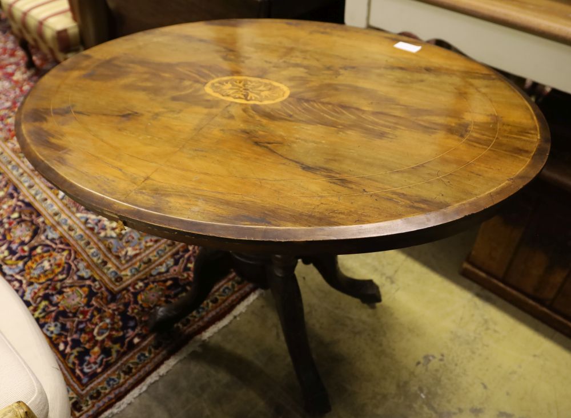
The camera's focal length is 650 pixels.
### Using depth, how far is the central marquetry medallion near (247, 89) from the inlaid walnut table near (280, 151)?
Approx. 0.25 metres

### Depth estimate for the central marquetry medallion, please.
Approx. 1.34 metres

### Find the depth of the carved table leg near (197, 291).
Approx. 1.60 metres

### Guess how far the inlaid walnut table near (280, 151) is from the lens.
Approx. 1.15 metres

